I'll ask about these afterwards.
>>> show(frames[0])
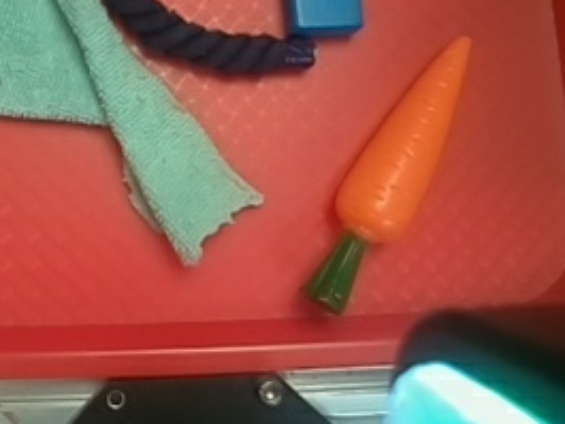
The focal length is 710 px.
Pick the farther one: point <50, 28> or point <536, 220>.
point <536, 220>
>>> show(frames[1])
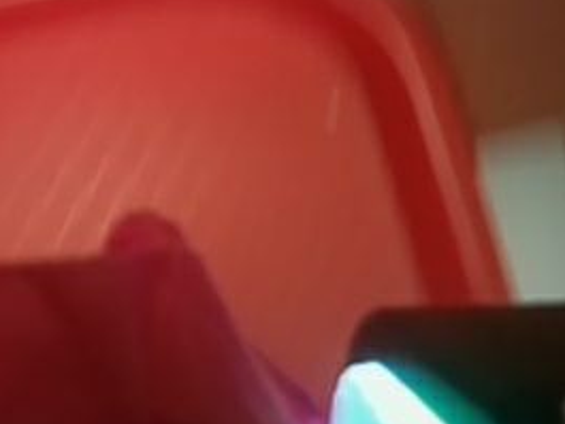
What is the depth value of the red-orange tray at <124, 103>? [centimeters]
19.0cm
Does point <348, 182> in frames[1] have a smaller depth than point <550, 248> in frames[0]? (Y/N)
Y
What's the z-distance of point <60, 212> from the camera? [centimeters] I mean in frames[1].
18.3cm
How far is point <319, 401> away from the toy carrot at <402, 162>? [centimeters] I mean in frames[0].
10.2cm
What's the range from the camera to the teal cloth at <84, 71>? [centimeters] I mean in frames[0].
27.8cm
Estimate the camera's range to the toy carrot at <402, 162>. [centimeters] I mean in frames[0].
29.8cm
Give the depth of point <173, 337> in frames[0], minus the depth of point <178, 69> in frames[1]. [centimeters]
8.7cm
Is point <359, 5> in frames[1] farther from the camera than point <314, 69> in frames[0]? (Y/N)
N
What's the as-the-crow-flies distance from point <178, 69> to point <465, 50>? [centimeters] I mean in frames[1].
7.8cm
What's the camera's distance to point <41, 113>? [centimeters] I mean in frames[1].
18.4cm
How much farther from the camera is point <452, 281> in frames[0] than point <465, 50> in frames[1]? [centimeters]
11.7cm
